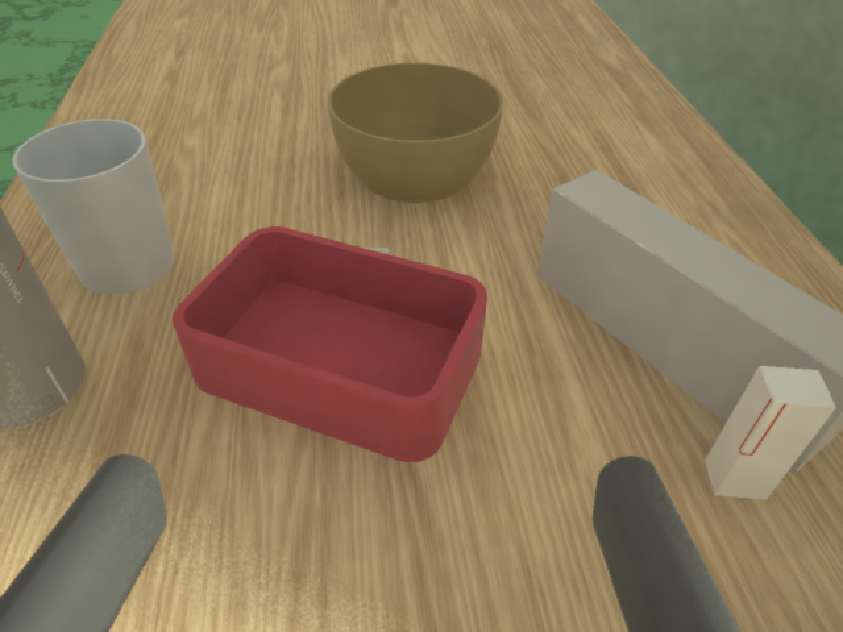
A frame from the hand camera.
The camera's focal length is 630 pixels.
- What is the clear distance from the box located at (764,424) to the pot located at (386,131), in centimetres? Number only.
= 21.8
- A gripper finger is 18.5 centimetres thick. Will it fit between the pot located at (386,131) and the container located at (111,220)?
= no
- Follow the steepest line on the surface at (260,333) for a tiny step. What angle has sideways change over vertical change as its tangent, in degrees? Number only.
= 90
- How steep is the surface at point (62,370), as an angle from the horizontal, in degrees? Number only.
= 90
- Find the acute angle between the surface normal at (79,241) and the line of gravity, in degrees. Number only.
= 86
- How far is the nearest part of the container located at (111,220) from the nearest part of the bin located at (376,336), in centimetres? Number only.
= 5.7
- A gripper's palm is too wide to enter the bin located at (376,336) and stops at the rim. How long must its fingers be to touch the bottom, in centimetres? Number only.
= 3.6
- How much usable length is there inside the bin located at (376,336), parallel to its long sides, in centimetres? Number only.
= 12.3
